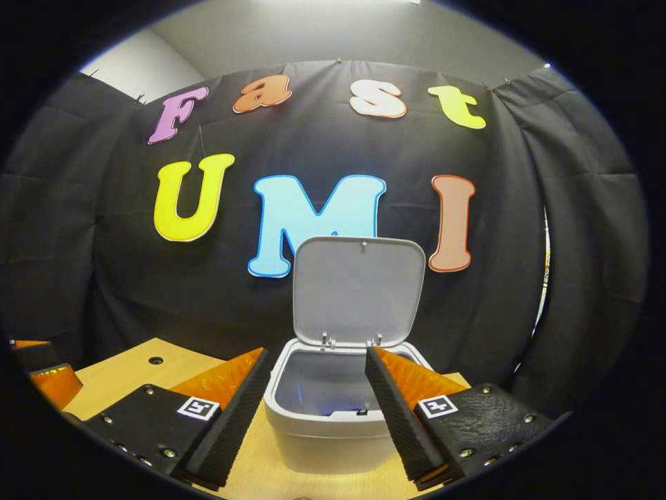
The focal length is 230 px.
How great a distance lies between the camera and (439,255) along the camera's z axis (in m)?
0.538

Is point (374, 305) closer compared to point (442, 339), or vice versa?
point (374, 305)

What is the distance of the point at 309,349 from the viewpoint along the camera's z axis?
12.17 inches

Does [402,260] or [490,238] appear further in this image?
[490,238]

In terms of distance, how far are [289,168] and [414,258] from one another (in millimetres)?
417

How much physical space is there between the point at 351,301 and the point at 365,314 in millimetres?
35

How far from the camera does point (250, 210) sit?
1.764 feet

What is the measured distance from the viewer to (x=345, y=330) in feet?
1.044

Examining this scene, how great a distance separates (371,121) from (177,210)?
2.114ft

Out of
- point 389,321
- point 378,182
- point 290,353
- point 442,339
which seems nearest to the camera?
point 290,353

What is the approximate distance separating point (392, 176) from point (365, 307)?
388mm

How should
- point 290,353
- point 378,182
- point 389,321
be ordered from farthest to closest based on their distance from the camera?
point 378,182
point 389,321
point 290,353

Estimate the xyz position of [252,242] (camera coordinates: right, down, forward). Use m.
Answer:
(-0.207, -0.022, 0.539)

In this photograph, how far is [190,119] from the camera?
537 millimetres

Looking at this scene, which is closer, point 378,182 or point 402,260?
point 402,260

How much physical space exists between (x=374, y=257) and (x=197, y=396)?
26.8 centimetres

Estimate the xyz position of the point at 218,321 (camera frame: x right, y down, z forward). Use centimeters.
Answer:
(-34.1, 24.1, 56.1)

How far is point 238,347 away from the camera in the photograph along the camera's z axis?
1.872 ft

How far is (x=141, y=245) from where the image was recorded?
53.6 centimetres

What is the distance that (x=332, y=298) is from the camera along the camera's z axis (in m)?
0.308

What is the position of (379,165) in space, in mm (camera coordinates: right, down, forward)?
(123, -248, 525)

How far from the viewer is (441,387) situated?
0.261ft

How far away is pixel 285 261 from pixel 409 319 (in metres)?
0.331
